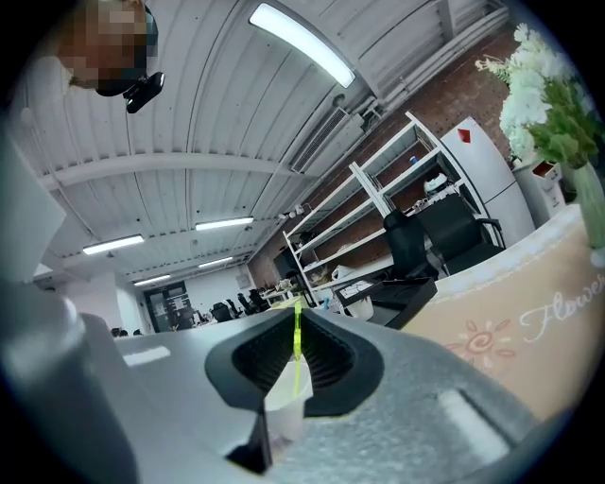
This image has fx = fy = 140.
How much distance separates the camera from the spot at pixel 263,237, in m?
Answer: 4.945 m.
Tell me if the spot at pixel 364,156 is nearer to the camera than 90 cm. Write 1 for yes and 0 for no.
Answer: 0
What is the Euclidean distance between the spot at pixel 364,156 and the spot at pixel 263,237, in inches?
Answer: 155.6 in.
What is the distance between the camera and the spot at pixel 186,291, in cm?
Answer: 426.0 cm.
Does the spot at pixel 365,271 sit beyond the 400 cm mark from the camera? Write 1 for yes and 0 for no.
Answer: 0
